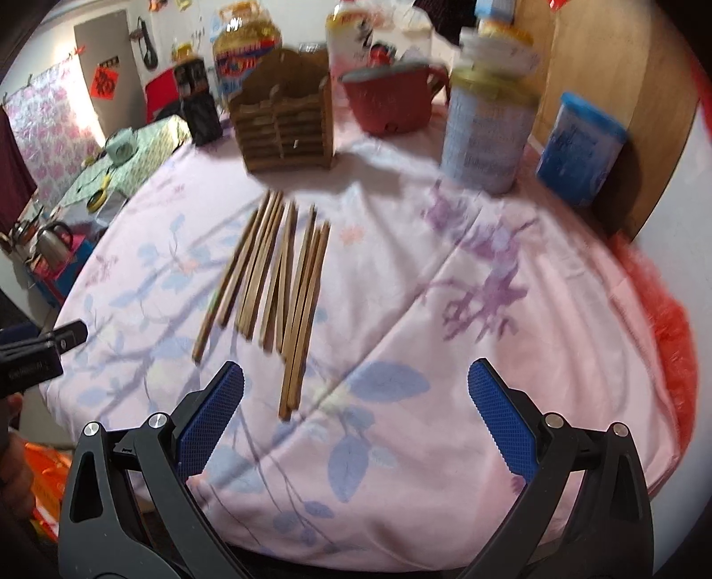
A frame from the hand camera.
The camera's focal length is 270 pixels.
more distant of the tall tin at (490, 134) / the surface at (147, 348)	the tall tin at (490, 134)
depth to the red pot at (392, 98)	0.380 m
the surface at (132, 175) depth	1.137 m
camera depth of the surface at (338, 178)	0.383 m
nearer item, the surface at (185, 301) vs the surface at (349, 428)	the surface at (349, 428)
